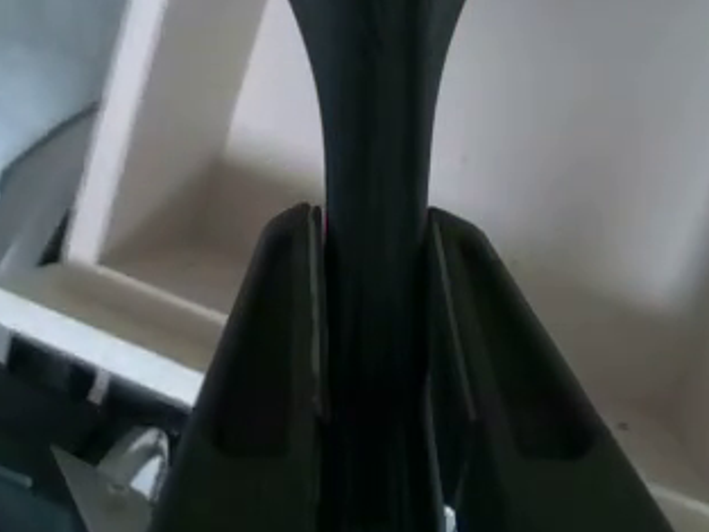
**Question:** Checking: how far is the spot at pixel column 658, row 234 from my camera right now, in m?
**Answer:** 0.478 m

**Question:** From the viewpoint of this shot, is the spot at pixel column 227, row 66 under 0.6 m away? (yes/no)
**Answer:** yes

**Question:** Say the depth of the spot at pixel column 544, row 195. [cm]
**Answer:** 48.6 cm

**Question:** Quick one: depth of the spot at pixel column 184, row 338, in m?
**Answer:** 0.377 m

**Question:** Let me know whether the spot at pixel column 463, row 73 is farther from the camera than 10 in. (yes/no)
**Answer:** yes

